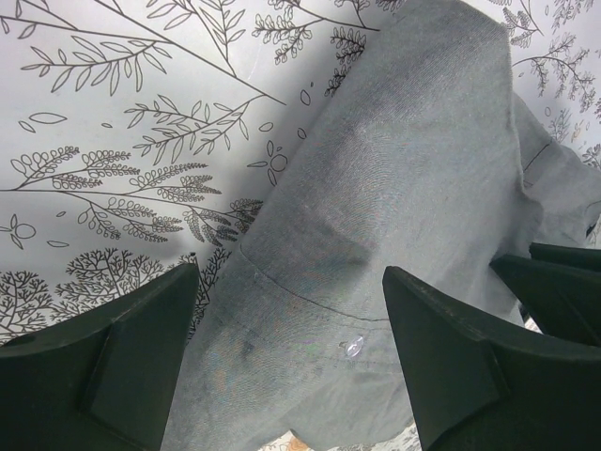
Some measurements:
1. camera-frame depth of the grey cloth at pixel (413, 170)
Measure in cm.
About 15.8cm.
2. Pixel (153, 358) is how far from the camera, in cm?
About 10.5cm.
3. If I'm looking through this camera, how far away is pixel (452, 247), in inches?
About 8.4in.
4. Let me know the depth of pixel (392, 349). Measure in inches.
About 8.2in.
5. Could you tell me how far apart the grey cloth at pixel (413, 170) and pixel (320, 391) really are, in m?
About 0.139m.
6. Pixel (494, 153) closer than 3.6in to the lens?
No.
